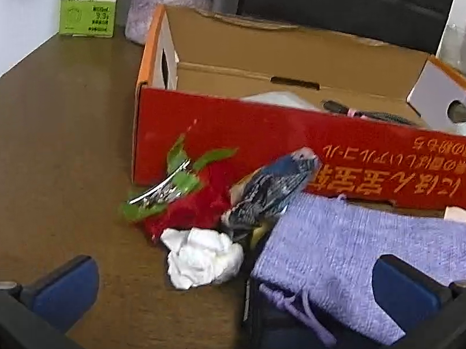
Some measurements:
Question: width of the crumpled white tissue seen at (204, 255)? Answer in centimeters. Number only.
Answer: 3.9

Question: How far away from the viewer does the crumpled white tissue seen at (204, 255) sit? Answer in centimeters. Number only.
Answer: 21.0

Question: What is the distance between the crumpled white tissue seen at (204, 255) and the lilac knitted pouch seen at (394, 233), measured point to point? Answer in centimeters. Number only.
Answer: 9.8

